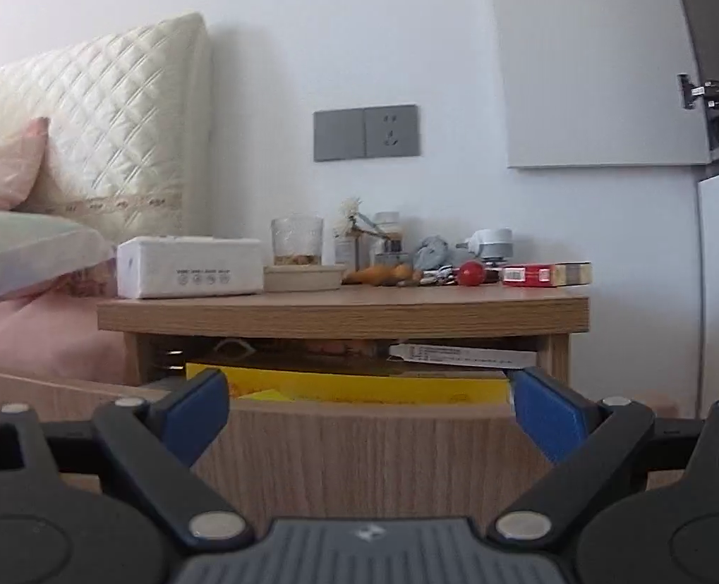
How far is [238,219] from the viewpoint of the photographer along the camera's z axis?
87.5 centimetres

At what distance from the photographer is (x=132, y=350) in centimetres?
44.5

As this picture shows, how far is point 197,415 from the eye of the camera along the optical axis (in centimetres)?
10.7

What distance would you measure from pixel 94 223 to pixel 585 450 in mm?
837

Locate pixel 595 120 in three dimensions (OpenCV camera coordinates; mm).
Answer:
(372, -266, 737)

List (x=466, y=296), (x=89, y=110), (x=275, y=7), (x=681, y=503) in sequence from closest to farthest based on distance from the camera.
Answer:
(x=681, y=503) < (x=466, y=296) < (x=89, y=110) < (x=275, y=7)

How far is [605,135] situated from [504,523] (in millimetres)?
817

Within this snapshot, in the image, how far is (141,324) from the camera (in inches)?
16.43

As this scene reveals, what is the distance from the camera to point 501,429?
179mm

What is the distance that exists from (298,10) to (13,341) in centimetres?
72.3

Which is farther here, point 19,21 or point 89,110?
point 19,21

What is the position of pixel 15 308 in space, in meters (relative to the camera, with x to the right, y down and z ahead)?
(-0.375, 0.025, 0.485)

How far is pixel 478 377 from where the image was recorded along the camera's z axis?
1.343ft

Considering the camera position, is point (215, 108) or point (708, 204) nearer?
point (708, 204)

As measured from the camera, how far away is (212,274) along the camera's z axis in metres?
0.502

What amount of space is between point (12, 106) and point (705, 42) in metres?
1.294

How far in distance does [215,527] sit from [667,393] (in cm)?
89.0

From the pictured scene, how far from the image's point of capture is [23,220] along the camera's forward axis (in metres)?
0.538

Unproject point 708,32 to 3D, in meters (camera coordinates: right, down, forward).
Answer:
(0.604, -0.435, 0.675)

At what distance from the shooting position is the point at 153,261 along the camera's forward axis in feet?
1.515

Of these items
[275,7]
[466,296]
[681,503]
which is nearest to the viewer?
[681,503]

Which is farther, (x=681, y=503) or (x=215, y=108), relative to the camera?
(x=215, y=108)

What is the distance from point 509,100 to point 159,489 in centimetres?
81.4
